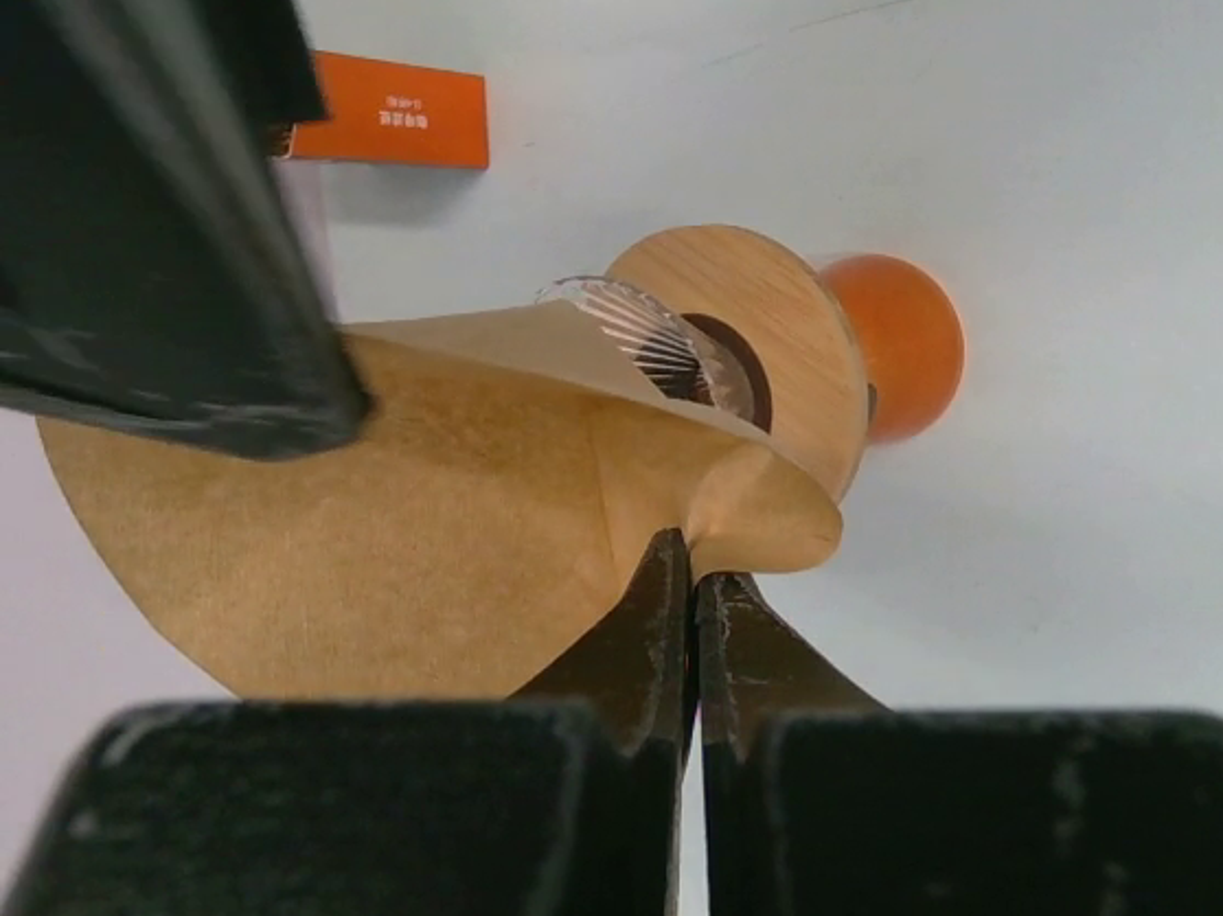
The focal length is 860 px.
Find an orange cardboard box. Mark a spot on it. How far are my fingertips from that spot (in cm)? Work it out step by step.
Where the fingertips would meet: at (698, 544), depth ≈ 14.9 cm
Orange cardboard box: at (397, 112), depth ≈ 47.8 cm
Ahead = object depth - fingertip depth = 47.8 - 14.9 = 32.9 cm
Right of the fingertips ≈ -17.3 cm
Down from the fingertips ≈ -20.3 cm
Straight-line distance = sqrt(ahead^2 + right^2 + down^2) = sqrt(32.9^2 + (-17.3)^2 + (-20.3)^2) = 42.4 cm
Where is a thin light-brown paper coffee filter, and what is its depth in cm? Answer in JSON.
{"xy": [430, 557], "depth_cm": 14.7}
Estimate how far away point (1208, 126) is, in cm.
31.5
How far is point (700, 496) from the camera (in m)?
0.139
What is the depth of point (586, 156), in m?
0.491
